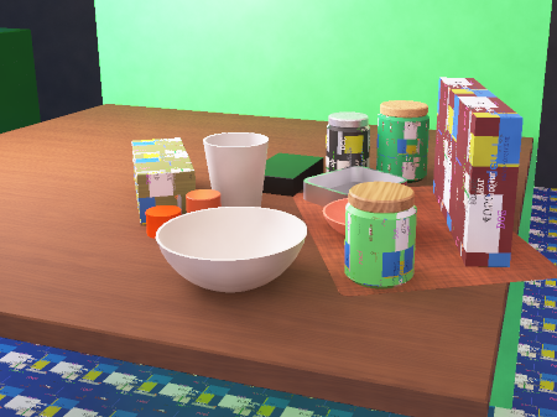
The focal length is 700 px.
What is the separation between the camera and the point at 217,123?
1588mm

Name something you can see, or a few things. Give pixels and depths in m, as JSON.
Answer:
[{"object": "box", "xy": [290, 172], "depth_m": 1.099}, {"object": "cup", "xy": [237, 167], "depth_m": 0.954}, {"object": "bowl", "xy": [229, 243], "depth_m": 0.852}]

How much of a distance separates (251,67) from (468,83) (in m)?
0.75

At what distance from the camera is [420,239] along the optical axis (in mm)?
901

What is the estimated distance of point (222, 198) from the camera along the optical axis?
3.220ft

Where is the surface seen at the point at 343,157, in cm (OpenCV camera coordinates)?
(10.7, -8.4, 113.9)

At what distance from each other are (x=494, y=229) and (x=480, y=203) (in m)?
0.04

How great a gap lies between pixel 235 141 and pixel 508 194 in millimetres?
416

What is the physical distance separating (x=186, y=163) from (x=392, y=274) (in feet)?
1.22

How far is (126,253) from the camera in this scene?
34.58 inches

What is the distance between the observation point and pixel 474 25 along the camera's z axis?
4.635 ft

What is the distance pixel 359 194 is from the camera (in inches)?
29.54

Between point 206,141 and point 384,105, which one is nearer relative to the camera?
point 206,141

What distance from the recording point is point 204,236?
33.30 inches

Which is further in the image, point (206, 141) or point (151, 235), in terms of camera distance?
point (206, 141)

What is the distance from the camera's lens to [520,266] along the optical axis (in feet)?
2.67

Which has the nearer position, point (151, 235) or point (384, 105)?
point (151, 235)

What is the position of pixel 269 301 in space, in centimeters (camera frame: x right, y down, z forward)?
(-0.9, 9.8, 74.6)
